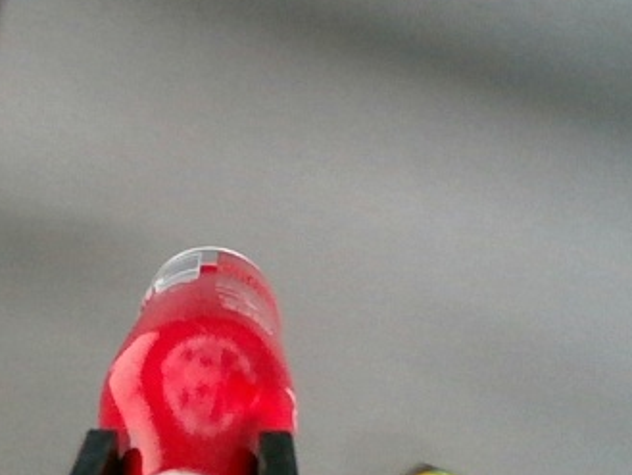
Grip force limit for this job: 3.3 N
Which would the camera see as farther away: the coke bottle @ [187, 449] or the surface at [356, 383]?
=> The surface at [356, 383]
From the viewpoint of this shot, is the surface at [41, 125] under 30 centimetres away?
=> No
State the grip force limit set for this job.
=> The grip force limit is 3.3 N.
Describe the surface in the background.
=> a plain grey surface
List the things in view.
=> red can or bottle, black gripper fingers, part of a dark and yellow object, grey surface
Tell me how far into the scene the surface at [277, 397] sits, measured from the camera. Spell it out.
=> Sixteen centimetres
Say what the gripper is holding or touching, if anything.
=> a shiny red can or bottle
